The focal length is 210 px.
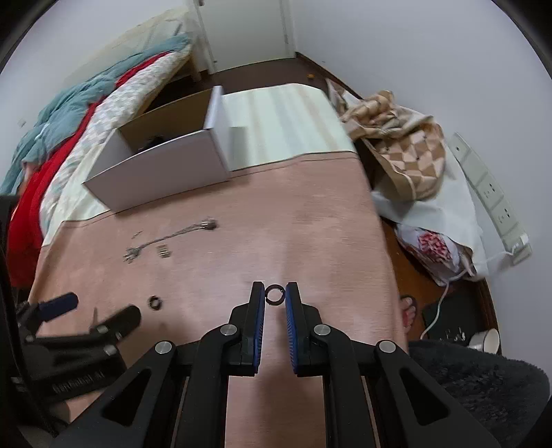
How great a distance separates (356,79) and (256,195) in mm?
1219

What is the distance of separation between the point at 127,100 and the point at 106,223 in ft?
2.21

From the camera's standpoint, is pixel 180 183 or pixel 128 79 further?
pixel 128 79

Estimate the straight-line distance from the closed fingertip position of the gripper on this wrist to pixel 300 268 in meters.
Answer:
0.04

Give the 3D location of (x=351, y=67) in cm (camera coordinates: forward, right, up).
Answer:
(91.0, 45.5, 98.7)

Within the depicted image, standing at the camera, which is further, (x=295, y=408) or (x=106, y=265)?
(x=106, y=265)

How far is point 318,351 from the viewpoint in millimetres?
67

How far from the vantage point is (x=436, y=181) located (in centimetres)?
45.2

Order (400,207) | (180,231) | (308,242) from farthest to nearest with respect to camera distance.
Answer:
(400,207), (180,231), (308,242)

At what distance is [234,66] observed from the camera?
170.7 centimetres

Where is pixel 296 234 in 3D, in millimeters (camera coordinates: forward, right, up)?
(183, 19, 0)

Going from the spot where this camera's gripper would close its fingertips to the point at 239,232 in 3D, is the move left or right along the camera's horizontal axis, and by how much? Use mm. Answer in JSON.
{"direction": "left", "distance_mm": 32}

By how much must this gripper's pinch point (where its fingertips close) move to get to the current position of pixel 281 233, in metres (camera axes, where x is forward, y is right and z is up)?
(0.057, 0.005, 0.037)

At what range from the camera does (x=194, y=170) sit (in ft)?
0.66

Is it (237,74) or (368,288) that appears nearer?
(368,288)

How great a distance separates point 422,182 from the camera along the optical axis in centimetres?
45.2

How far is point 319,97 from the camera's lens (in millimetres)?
283

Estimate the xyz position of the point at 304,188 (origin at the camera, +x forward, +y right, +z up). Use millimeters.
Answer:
(207, 30, 45)

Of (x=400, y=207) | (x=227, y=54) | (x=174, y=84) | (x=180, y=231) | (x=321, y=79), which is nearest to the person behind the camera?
(x=180, y=231)

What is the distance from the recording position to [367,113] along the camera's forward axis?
1.669 ft

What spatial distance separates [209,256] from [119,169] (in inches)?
5.46

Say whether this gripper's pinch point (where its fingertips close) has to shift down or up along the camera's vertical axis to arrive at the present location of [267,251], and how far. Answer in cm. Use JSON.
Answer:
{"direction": "up", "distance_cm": 2.2}

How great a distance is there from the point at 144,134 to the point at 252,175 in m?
0.20

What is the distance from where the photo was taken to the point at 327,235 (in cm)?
18.0

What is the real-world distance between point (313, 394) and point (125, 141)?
1.299ft

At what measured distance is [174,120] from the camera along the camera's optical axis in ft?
0.82

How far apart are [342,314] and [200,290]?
117 mm
